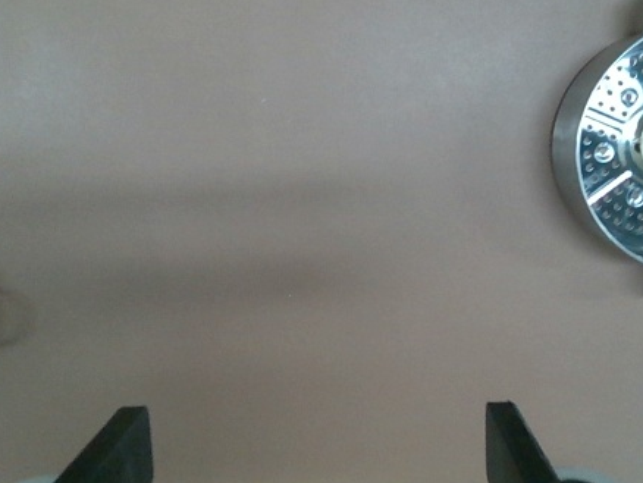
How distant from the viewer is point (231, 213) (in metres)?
0.623

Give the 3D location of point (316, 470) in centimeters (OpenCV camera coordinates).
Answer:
(-0.5, 26.6, 68.0)

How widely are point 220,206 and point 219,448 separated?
287mm

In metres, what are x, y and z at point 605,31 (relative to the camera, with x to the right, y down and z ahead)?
(0.287, -0.212, 0.542)

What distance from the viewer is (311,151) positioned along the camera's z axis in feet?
1.965

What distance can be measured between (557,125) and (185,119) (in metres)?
0.386

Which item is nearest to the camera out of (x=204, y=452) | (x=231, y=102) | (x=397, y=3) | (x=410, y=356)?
(x=397, y=3)

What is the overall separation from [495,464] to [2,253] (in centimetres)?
65.4

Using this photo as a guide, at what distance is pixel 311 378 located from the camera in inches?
25.78

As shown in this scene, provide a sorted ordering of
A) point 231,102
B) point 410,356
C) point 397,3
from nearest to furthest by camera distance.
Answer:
point 397,3 < point 231,102 < point 410,356

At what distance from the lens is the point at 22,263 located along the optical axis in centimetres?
66.1

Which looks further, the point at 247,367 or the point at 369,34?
the point at 247,367

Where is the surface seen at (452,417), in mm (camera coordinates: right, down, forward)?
(150, 199, 649)

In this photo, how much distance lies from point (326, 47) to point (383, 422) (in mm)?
419

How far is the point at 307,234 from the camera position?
0.619 metres

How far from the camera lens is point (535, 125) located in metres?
0.570

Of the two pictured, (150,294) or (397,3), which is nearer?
(397,3)

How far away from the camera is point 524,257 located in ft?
1.971

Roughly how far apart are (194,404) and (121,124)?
1.071ft

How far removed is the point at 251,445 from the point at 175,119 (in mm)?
381

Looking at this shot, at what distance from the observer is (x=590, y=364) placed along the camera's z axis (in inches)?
24.39

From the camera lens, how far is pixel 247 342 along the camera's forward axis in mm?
653

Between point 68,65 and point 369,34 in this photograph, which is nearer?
point 369,34
